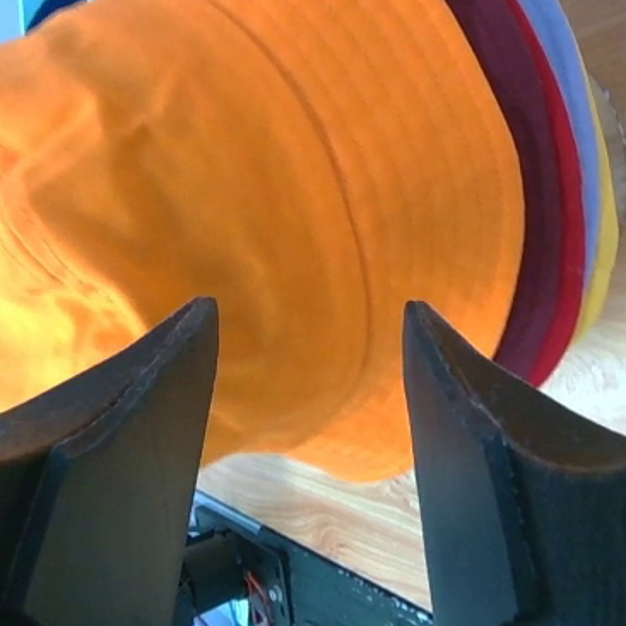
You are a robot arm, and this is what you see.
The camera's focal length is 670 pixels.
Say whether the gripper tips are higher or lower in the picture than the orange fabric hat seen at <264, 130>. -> lower
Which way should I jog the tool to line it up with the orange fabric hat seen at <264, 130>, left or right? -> left
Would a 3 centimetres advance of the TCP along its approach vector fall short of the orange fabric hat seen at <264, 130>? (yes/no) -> yes
